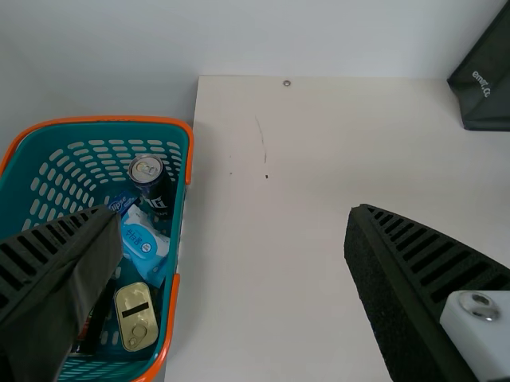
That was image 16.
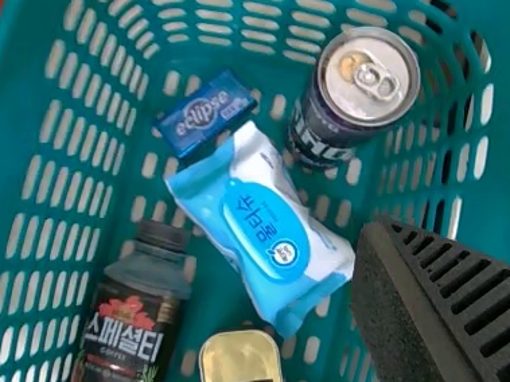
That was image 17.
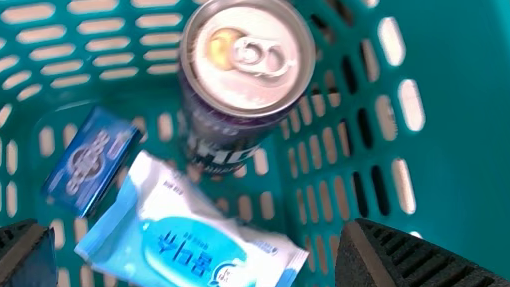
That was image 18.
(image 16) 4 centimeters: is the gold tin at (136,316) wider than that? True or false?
True

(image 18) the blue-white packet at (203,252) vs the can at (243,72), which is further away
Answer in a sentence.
The blue-white packet is deeper.

